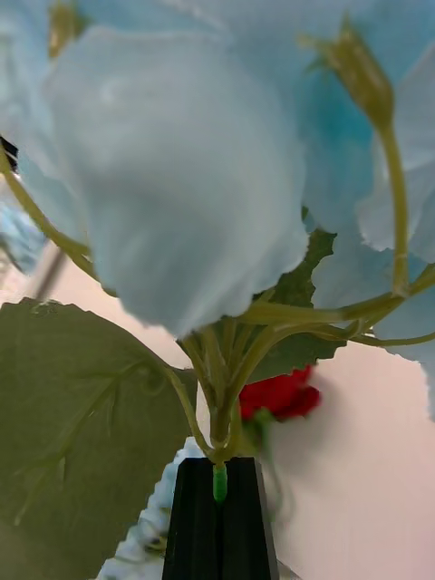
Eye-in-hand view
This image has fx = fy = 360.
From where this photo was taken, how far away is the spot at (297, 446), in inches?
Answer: That's 11.9in.
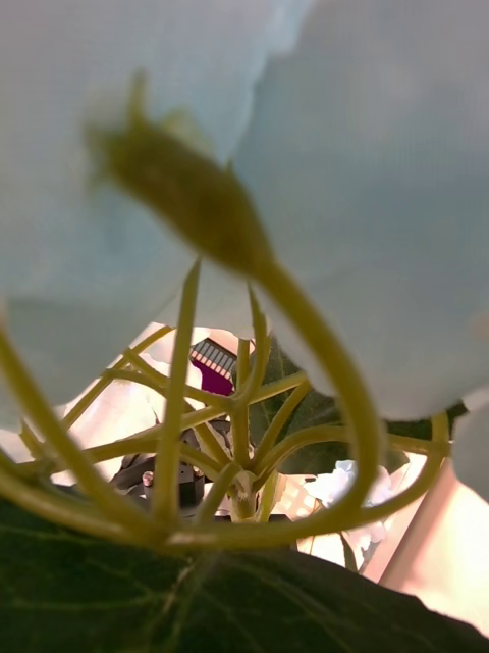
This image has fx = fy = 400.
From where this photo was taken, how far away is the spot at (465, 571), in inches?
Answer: That's 15.4in.
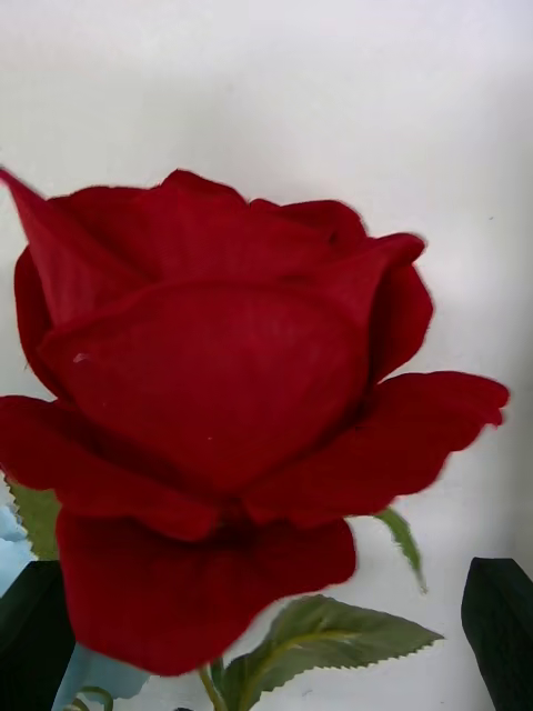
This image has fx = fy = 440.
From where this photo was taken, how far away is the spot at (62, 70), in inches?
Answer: That's 3.9in.
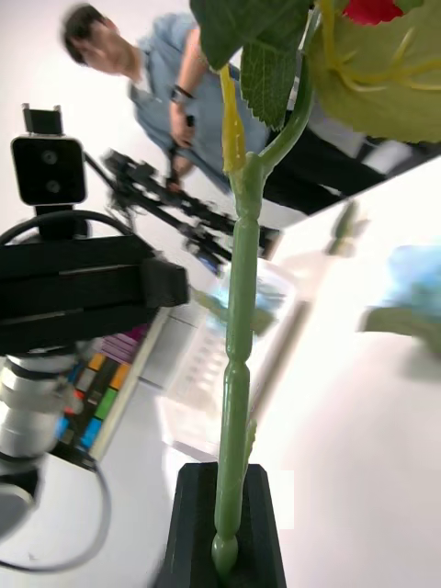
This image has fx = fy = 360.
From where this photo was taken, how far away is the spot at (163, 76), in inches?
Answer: That's 54.6in.
